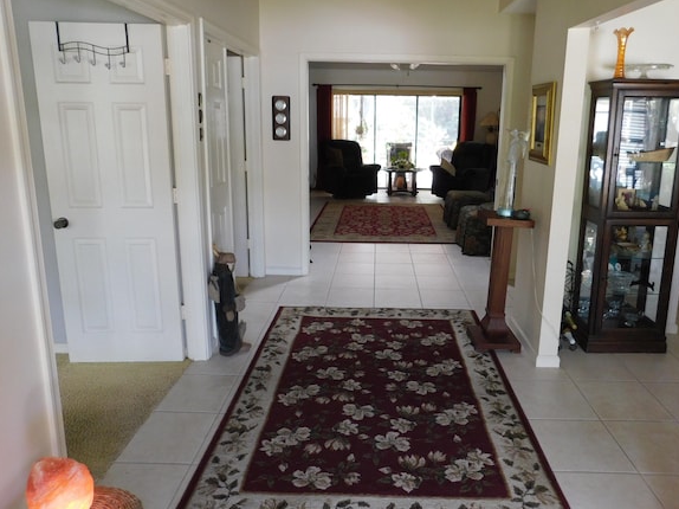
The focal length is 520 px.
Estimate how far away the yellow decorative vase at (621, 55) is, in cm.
315.2
